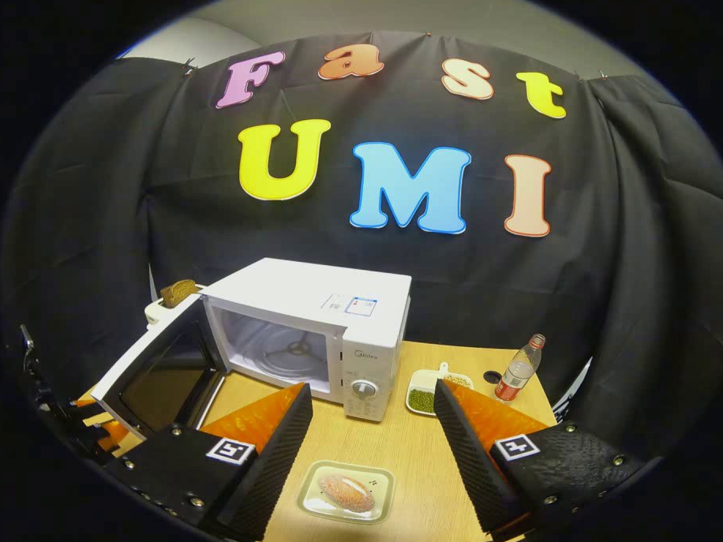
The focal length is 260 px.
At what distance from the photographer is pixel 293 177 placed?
618mm

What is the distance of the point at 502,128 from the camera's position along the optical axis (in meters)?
0.506

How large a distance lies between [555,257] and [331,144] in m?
0.712

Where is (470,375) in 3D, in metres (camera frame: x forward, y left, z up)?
(0.512, -0.262, -0.285)

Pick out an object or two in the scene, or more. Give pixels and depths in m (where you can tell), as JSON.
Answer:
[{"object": "divided dish", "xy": [428, 386], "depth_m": 0.471}, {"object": "bottle", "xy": [519, 371], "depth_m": 0.375}, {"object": "small tray", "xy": [306, 499]}, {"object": "microwave", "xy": [318, 327], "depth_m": 0.361}, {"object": "food", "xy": [347, 492]}]

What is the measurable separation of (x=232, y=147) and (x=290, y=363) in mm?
714

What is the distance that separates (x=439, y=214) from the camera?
610mm

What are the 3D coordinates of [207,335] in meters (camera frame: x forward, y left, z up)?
(0.414, 0.309, -0.141)

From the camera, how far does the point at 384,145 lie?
0.576m

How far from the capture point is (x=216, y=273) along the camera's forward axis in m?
0.762

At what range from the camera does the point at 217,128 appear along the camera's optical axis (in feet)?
1.945

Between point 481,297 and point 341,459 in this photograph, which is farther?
point 481,297

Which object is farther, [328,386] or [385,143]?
[385,143]

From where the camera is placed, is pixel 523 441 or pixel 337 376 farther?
pixel 337 376

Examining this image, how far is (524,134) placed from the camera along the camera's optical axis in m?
0.494

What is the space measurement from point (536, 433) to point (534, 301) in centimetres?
70.0

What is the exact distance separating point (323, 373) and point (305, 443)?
0.172 metres

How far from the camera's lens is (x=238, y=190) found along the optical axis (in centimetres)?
65.4
